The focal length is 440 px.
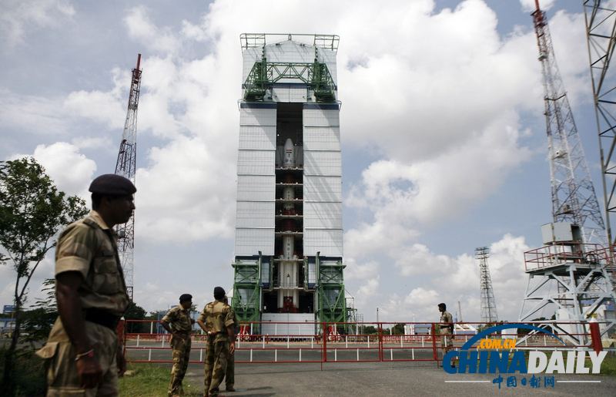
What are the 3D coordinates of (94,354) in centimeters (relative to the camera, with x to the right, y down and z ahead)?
(-127, 93, 260)

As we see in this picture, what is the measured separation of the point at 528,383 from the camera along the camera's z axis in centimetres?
922

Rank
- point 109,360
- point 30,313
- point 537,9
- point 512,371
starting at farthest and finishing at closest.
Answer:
point 537,9 > point 512,371 > point 30,313 > point 109,360

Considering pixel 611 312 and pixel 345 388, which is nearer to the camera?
pixel 345 388

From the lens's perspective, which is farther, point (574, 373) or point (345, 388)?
point (574, 373)

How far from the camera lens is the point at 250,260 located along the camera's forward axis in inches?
1519

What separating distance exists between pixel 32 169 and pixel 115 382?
10.0 metres

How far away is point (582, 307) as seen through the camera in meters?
22.5

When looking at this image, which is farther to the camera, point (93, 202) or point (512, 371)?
point (512, 371)

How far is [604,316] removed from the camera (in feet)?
106

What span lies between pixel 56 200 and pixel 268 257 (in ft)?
92.8

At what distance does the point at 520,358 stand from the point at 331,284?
28.8 m

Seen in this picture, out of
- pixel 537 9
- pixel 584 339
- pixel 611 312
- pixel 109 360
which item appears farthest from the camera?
pixel 537 9

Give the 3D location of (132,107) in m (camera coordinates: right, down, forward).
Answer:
(-23.91, -12.35, 59.56)

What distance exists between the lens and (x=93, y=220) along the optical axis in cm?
285

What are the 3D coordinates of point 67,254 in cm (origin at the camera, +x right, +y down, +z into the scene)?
(-143, 33, 260)

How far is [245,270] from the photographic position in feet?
126

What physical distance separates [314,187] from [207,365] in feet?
109

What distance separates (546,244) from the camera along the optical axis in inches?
926

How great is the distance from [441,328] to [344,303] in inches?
1010

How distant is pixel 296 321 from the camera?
3741cm

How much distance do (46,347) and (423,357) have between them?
17.6 metres

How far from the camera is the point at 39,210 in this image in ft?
34.6
